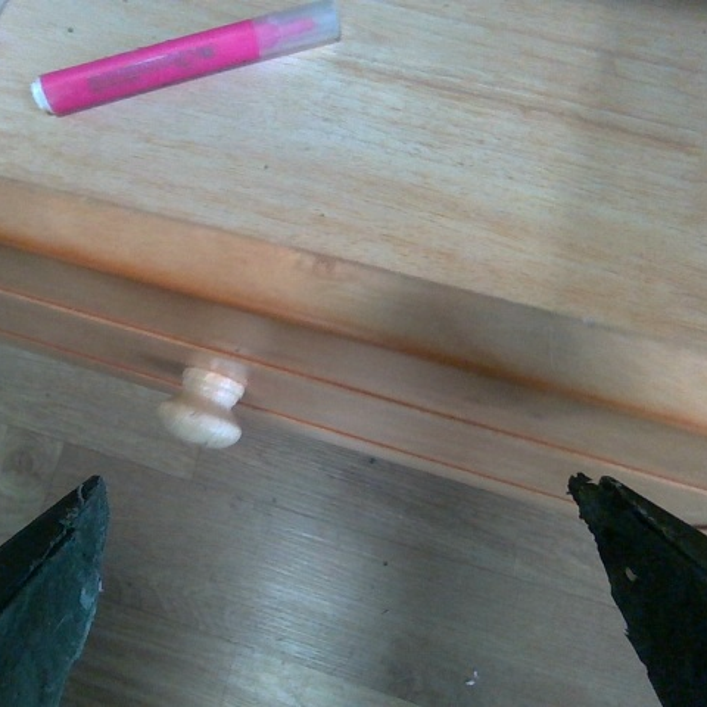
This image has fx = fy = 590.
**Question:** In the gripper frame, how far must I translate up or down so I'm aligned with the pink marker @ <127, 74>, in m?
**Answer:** Shift 0.052 m up.

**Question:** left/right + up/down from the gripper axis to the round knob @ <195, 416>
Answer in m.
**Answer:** It's 0.034 m left and 0.025 m down.

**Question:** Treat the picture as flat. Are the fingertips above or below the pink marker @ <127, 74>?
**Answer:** In the picture, the fingertips are below the pink marker @ <127, 74>.

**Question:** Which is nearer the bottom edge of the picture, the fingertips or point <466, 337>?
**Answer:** The fingertips are closer to the bottom edge than point <466, 337>.

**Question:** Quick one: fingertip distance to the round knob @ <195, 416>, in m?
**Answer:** 0.072 m away.

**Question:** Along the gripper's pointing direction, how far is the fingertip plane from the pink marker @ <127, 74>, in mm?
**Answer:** About 196 mm.

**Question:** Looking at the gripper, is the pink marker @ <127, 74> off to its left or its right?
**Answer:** Left for the pink marker @ <127, 74>.

